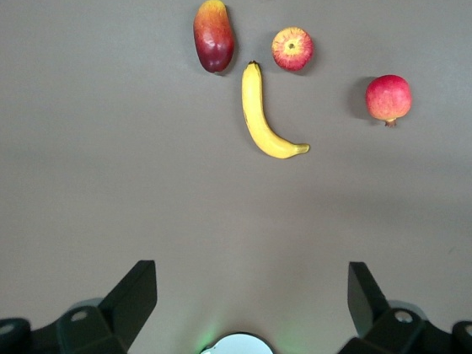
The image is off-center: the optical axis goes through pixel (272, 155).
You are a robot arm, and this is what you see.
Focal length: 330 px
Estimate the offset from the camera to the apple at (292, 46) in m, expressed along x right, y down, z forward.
(0.033, -0.177, 0.532)
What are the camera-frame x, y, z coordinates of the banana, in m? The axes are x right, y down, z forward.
(0.007, -0.015, 0.595)
